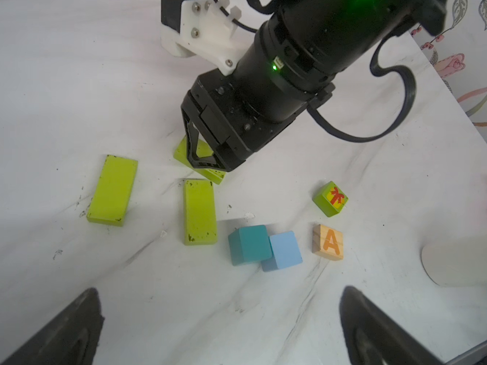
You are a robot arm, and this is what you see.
Input: Which direction, as seen by the camera, would carry the skewed lime block at (181, 152) away from the white bottle at (472, 264) rather than toward it: left or right?
Output: left
Input: Would sliding the teal cube at (248, 243) a little leftward in the image bring it nearer to the green cube at (330, 198)?
Output: no
Input: If something is placed just left of the teal cube at (248, 243) in the picture, is it on the side of the teal cube at (248, 243) that faces the white bottle at (472, 264)?
Output: no
Input: Drawing a vertical divider line midway between the green cube at (330, 198) and the skewed lime block at (181, 152), which side of it is the skewed lime block at (181, 152) on, left or right?
Output: left
